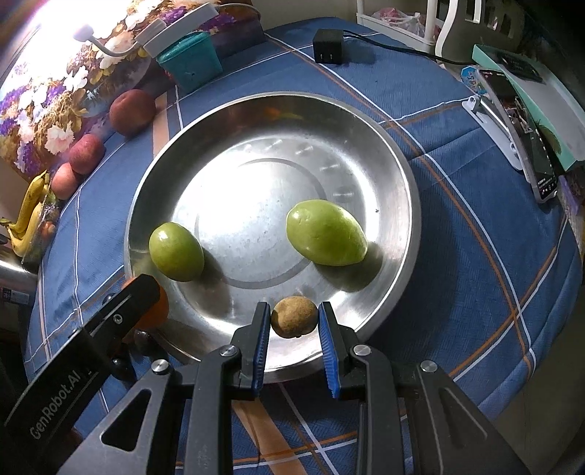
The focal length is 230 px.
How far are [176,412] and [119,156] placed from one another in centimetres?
36.1

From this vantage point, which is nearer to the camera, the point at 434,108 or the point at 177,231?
the point at 177,231

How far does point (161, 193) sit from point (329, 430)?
0.247 meters

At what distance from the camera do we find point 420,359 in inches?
4.90

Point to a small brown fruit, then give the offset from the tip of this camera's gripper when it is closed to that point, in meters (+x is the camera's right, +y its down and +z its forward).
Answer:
[294,316], offset (0.000, -0.003, -0.018)

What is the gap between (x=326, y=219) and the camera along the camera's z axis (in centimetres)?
12.7

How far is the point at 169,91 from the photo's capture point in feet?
0.921

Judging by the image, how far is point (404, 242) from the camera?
0.398 ft

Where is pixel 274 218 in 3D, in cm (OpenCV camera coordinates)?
(-1.4, -2.6, 17.3)

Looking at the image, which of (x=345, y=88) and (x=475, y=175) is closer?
(x=475, y=175)

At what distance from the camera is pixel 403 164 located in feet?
0.431

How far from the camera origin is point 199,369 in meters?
0.063

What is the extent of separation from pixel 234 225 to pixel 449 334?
18.8 cm

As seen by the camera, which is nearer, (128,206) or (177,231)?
(177,231)

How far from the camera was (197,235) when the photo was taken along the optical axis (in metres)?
0.182

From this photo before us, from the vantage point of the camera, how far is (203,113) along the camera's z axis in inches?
8.94

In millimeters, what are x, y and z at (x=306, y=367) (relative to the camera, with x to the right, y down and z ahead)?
(8, 63, 110)

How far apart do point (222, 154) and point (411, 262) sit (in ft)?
0.626
